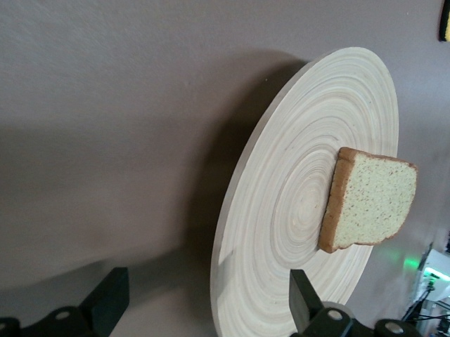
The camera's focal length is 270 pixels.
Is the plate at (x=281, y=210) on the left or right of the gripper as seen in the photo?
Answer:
Right.
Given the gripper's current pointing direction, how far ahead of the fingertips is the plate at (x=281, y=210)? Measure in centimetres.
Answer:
Approximately 8.1 cm.
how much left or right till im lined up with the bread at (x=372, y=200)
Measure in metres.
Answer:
0.177 m right.
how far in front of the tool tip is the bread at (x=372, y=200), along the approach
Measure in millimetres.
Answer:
Approximately 150 mm.
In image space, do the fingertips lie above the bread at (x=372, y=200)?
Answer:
No.
